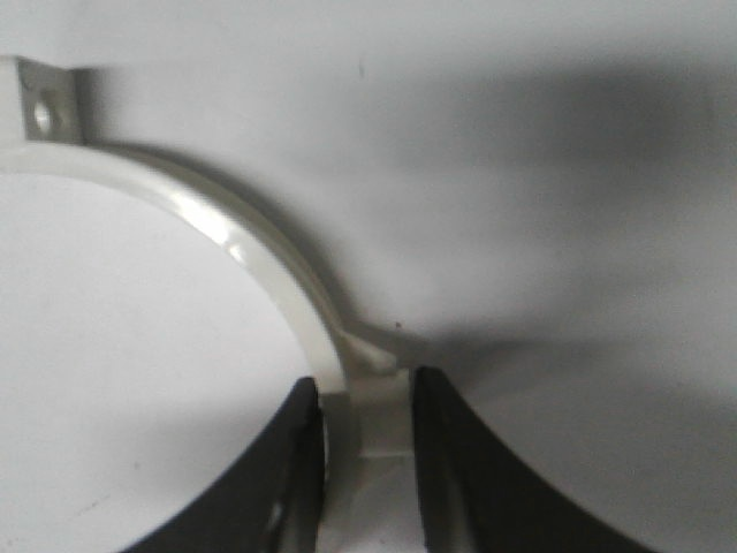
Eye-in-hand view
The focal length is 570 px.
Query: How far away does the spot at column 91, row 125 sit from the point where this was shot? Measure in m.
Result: Around 0.121 metres.
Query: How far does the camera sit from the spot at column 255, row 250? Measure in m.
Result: Looks like 0.106 metres.
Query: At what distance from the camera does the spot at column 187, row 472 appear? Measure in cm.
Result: Close to 13.4 centimetres.
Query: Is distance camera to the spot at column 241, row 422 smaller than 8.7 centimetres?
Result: No.
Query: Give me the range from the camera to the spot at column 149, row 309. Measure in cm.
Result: Somewhere near 12.8 centimetres.
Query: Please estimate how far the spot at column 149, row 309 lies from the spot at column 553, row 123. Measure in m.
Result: Roughly 0.097 metres.
